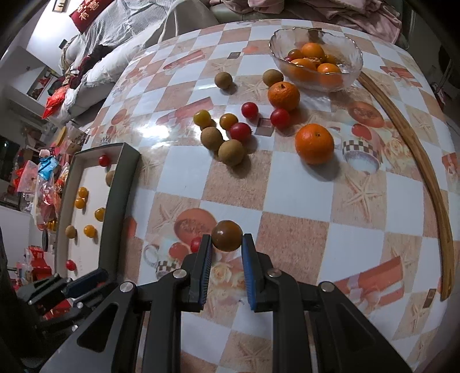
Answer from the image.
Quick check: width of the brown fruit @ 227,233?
Around 0.8 inches across.
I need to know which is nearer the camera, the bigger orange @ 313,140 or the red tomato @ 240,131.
The bigger orange.
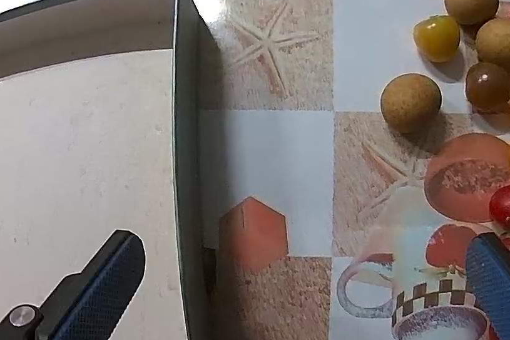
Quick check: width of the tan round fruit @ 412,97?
Around 1.0 inches across.
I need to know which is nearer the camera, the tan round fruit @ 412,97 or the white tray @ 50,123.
The tan round fruit.
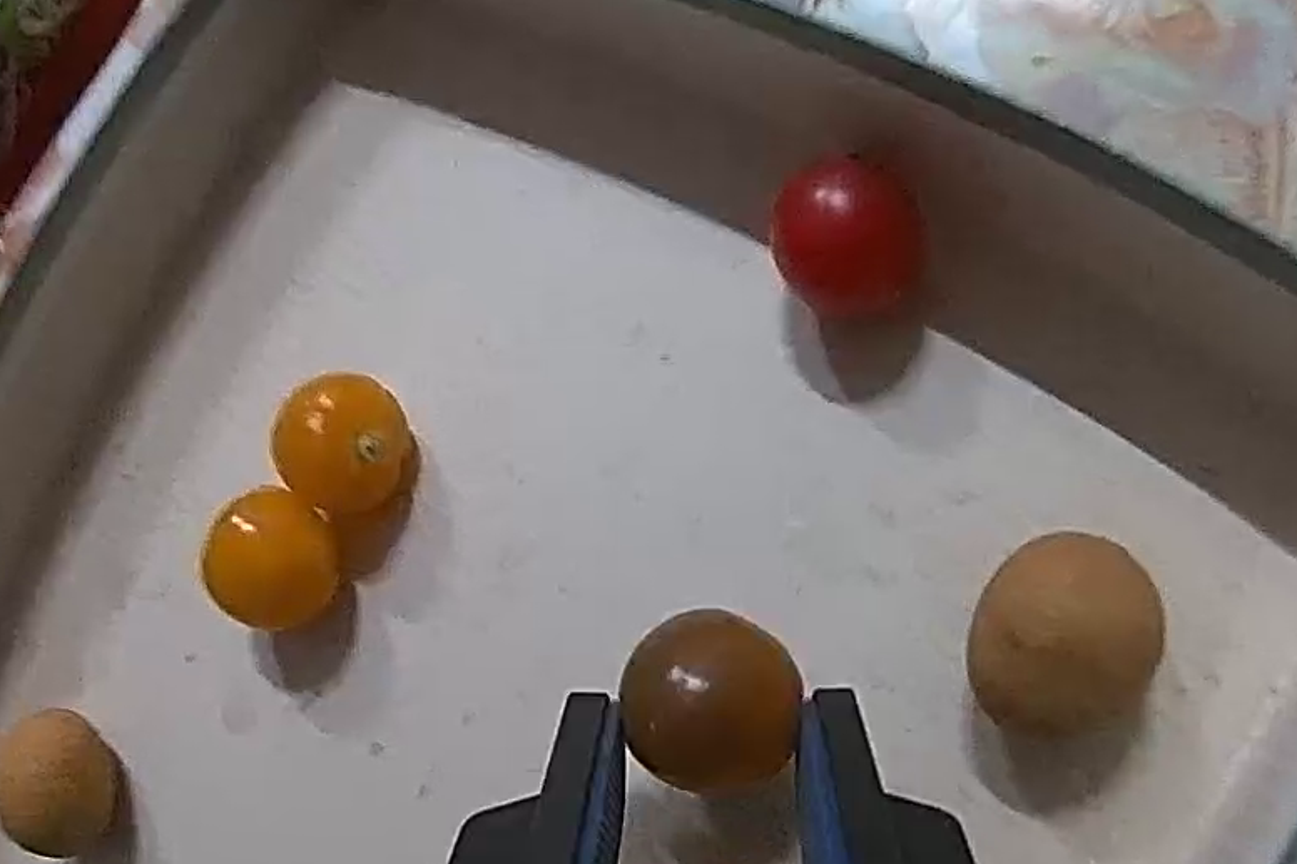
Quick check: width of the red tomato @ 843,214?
Around 0.8 inches across.
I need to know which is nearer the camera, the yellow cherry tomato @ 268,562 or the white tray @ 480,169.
The yellow cherry tomato.
